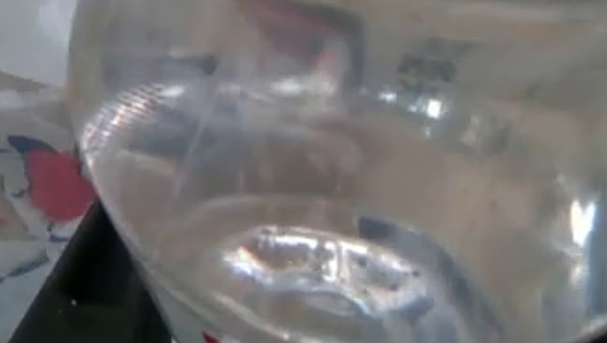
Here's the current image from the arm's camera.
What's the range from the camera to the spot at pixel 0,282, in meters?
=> It's about 0.240 meters away.
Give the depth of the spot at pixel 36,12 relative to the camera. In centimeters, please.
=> 28.6 centimeters, roughly.
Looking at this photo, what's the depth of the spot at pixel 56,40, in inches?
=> Somewhere near 11.6 inches.
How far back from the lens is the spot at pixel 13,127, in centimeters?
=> Somewhere near 28.9 centimeters.
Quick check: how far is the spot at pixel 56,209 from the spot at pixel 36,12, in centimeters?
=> approx 9.8 centimeters
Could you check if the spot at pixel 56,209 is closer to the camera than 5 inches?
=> No
